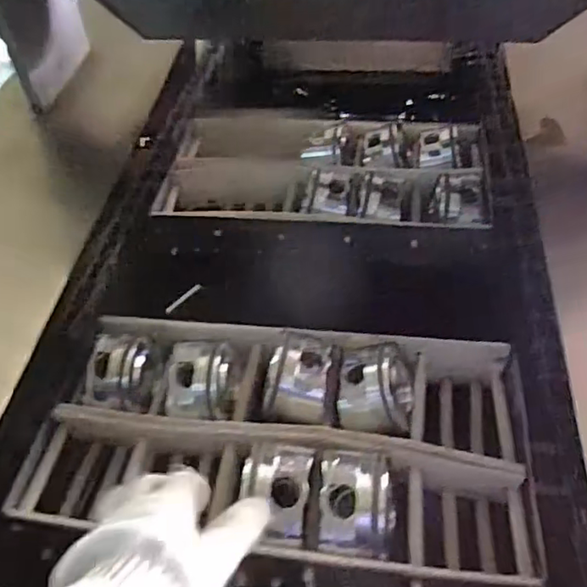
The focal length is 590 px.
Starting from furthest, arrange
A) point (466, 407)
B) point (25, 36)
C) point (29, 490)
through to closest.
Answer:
point (25, 36) → point (466, 407) → point (29, 490)

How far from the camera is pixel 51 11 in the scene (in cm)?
69.6

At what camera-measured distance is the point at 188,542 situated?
32.8 cm

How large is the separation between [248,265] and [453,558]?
418 mm

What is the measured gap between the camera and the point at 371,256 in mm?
710

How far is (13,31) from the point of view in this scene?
0.64 m

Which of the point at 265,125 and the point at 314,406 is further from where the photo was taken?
the point at 265,125

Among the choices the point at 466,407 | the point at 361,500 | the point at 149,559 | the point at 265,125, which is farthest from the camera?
the point at 265,125

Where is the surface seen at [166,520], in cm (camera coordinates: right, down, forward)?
(-7.3, 13.1, 34.2)

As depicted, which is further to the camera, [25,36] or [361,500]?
[25,36]

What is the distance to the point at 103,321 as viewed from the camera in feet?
2.04

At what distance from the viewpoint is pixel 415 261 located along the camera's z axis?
2.283 feet

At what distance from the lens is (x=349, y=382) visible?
543 millimetres

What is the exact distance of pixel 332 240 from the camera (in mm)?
721

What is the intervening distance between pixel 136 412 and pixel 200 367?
0.238ft

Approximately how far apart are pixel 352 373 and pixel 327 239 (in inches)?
9.02

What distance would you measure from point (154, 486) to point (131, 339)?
0.21m

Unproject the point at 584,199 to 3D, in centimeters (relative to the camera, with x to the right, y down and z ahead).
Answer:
(35.1, -11.3, 71.3)

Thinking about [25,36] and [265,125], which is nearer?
[25,36]

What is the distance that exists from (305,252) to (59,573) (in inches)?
18.46

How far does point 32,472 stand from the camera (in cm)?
51.5

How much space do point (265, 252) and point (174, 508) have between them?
1.441 feet

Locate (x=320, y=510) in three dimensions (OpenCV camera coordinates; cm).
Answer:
(2.0, 16.4, 44.8)
